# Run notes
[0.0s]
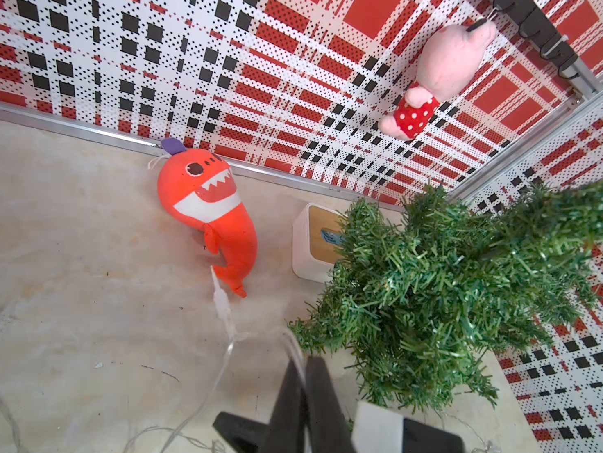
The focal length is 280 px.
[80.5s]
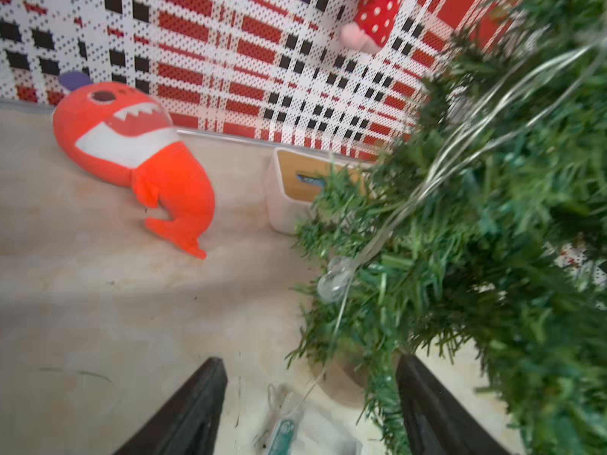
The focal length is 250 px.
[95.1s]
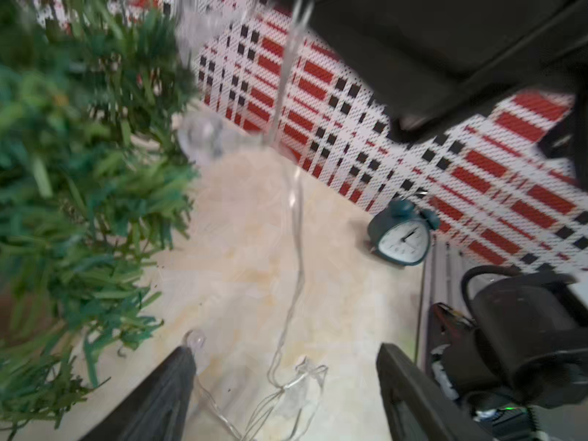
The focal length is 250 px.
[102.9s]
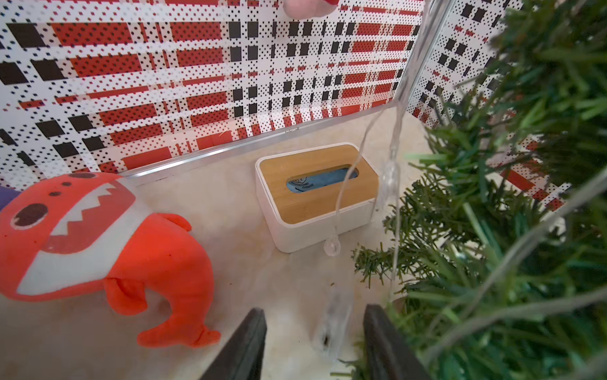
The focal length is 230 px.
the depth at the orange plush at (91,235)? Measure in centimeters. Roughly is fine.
21 cm.

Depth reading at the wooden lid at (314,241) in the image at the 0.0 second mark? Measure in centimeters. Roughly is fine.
49 cm.

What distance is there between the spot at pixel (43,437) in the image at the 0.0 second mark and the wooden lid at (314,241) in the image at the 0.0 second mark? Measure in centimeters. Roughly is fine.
38 cm.

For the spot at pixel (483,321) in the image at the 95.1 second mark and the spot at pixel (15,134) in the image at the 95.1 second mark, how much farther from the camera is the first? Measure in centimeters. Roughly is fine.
18 cm.

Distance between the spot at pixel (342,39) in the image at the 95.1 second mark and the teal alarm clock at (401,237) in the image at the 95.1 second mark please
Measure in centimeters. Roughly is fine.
38 cm.

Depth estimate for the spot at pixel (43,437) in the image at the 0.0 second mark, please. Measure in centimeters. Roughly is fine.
27 cm.

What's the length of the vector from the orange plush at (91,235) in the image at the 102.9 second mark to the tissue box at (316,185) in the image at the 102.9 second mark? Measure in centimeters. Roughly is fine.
24 cm.

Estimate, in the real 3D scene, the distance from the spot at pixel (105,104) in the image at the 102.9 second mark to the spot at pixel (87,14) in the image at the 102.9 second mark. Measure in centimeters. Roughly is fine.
10 cm.

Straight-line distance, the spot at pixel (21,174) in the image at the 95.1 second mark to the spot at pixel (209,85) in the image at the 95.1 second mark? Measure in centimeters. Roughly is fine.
70 cm.

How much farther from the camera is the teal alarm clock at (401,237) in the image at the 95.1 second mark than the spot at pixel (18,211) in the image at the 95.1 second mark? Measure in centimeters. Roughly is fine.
33 cm.

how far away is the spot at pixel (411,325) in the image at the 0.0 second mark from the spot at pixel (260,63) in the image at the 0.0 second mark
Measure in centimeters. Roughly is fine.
43 cm.

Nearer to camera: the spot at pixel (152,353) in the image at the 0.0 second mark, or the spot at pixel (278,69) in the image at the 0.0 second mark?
The spot at pixel (152,353) in the image at the 0.0 second mark.

